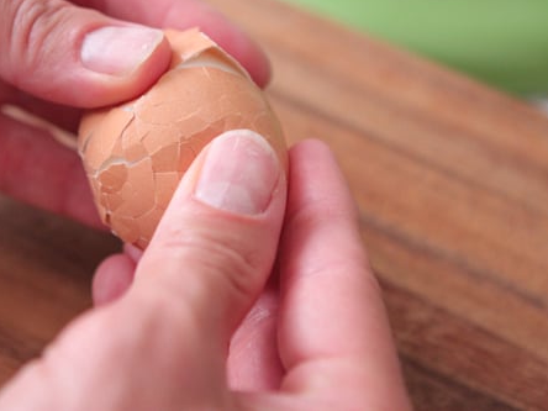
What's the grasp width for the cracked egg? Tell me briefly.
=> 4.2 cm or so.
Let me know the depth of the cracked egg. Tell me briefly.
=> Somewhere near 31.3 cm.
